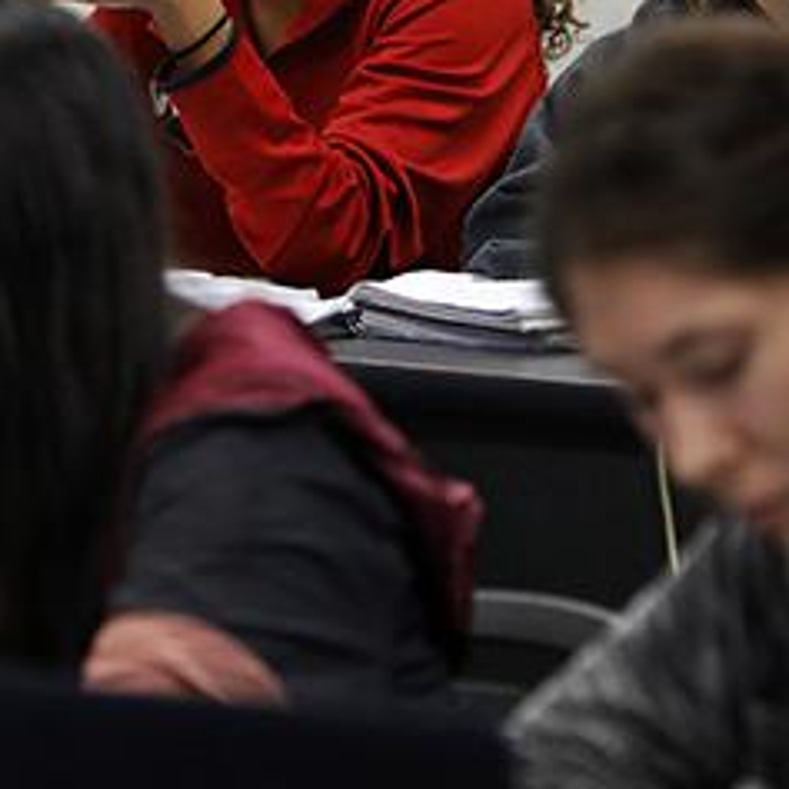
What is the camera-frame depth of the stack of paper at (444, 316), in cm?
526.7
